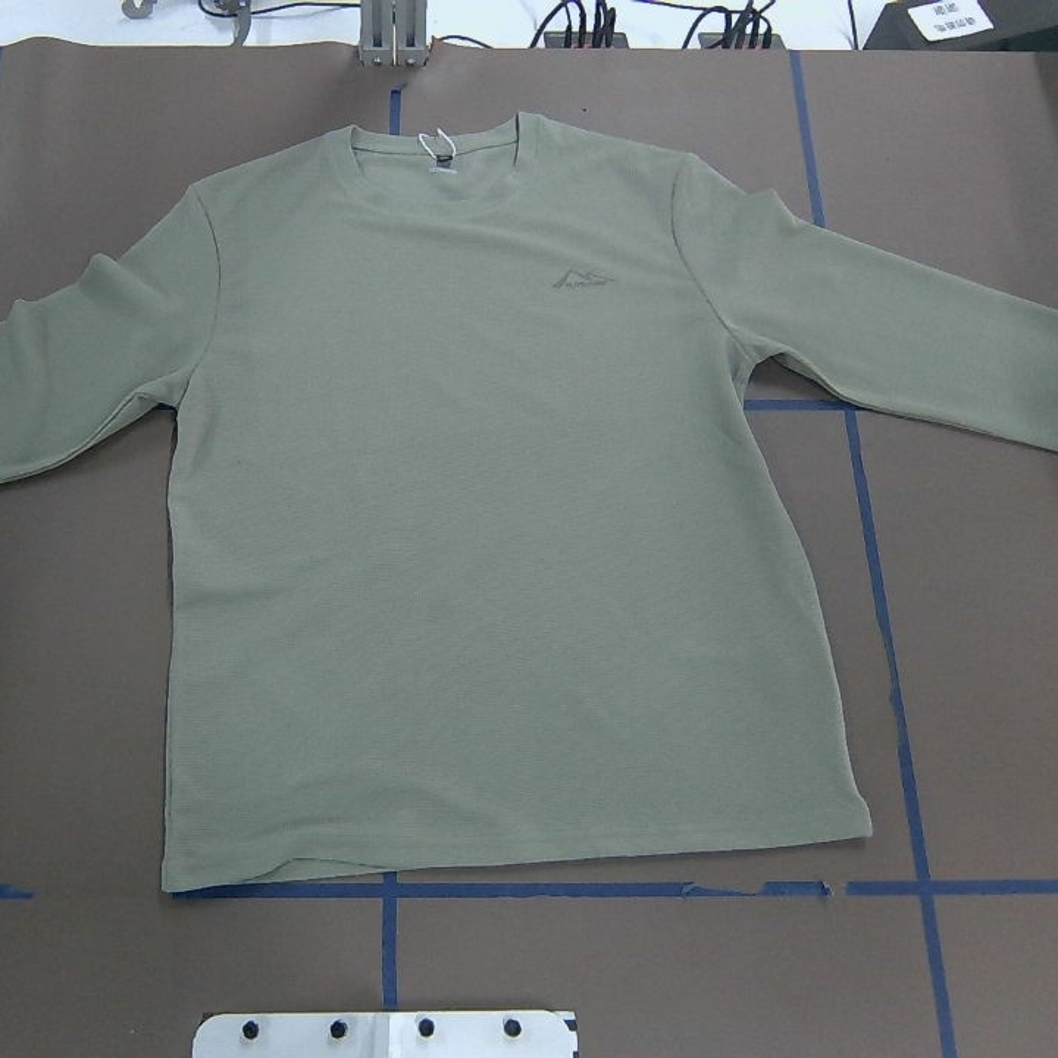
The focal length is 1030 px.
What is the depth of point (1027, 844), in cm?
77.8
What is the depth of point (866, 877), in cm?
76.5
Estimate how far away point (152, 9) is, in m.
1.200
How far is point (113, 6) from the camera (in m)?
1.197
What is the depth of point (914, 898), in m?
0.762
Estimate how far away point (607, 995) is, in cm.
73.5
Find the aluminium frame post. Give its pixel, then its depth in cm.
(391, 33), 98.7 cm
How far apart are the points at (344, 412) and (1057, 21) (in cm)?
91.7
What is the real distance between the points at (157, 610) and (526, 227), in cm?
49.0
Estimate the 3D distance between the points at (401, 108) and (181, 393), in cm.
37.8
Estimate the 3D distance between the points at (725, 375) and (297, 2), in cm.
70.5
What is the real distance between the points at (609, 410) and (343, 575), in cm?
27.4
